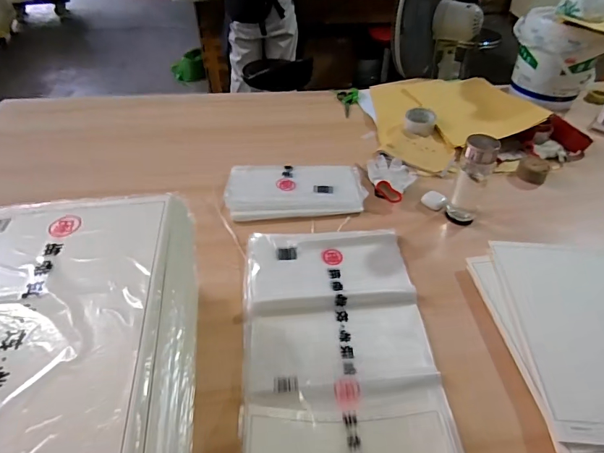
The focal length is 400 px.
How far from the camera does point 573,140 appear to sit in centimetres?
105.3

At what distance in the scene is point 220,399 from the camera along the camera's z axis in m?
0.571

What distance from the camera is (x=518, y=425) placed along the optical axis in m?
0.549

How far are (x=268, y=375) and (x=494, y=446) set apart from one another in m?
0.327

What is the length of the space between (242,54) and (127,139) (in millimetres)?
1390

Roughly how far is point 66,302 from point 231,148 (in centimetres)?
84.8

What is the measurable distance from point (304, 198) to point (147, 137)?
0.516 metres

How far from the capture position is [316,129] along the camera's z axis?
1.248 meters

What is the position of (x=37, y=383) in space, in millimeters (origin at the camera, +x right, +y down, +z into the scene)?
(-235, 140, 372)

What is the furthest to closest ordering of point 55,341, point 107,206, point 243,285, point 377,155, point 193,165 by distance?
1. point 193,165
2. point 377,155
3. point 243,285
4. point 107,206
5. point 55,341

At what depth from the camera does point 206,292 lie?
72.6 cm

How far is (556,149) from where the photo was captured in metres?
1.032

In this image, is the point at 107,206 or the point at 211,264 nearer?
the point at 107,206

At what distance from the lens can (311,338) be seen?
0.647 meters

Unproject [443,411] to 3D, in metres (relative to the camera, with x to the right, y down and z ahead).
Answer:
(0.196, 0.254, 0.543)

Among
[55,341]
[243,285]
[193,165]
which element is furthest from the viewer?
[193,165]

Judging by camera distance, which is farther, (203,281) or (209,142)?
(209,142)

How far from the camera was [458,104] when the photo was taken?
1.197 m

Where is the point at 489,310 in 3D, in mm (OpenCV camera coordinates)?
(324, 146, 678)

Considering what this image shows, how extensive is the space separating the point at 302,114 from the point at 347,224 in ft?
1.828

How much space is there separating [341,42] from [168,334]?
264.0 centimetres

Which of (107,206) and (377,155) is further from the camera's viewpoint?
(377,155)

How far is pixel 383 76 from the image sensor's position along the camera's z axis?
274.8cm
